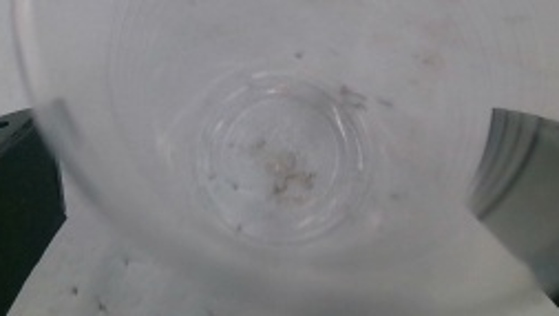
Where along the depth axis is the spot at 166,43, counting from the camera? Give it in cm. -> 14.6 centimeters
Where along the depth axis is the spot at 215,272, counting from the camera? Give it in cm. -> 13.2 centimeters
Where along the depth axis is the spot at 151,259, counting from the camera? Give it in cm. -> 13.1 centimeters
